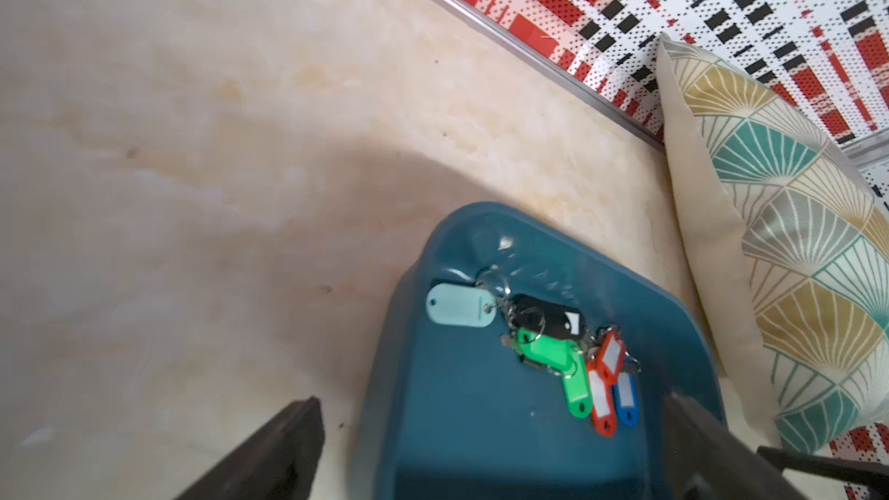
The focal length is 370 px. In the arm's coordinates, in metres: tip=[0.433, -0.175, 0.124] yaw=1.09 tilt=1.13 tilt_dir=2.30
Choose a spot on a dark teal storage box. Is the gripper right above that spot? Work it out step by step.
Dark teal storage box: pixel (478, 461)
Where the gripper would land: (343, 430)
Gap right in the picture ≈ 0.077 m
Gap up in the picture ≈ -0.013 m
Picture right, in the arm's axes = (cos(yaw), sin(yaw)) = (cos(1.09), sin(1.09)) = (0.462, 0.887)
Picture up, in the arm's axes = (-sin(yaw), cos(yaw)) = (-0.887, 0.462)
Move = gap right × picture right + gap up × picture up = 0.077 × (0.462, 0.887) + (-0.013) × (-0.887, 0.462) = (0.047, 0.062) m
New position = tip + move = (0.433, -0.175) + (0.047, 0.062) = (0.480, -0.113) m
Distance to move = √(0.047² + 0.062²) = 0.078 m
Lined up (within 0.02 m)? 0.078 ≥ 0.02, so no
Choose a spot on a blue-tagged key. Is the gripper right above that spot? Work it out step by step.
Blue-tagged key: pixel (626, 397)
Where the gripper would land: (343, 430)
Gap right in the picture ≈ 0.210 m
Gap up in the picture ≈ 0.024 m
Picture right, in the arm's axes = (cos(yaw), sin(yaw)) = (cos(1.09), sin(1.09)) = (0.462, 0.887)
Picture up, in the arm's axes = (-sin(yaw), cos(yaw)) = (-0.887, 0.462)
Move = gap right × picture right + gap up × picture up = 0.210 × (0.462, 0.887) + 0.024 × (-0.887, 0.462) = (0.076, 0.197) m
New position = tip + move = (0.433, -0.175) + (0.076, 0.197) = (0.509, 0.022) m
Distance to move = √(0.076² + 0.197²) = 0.211 m
Lined up (within 0.02 m)? 0.211 ≥ 0.02, so no
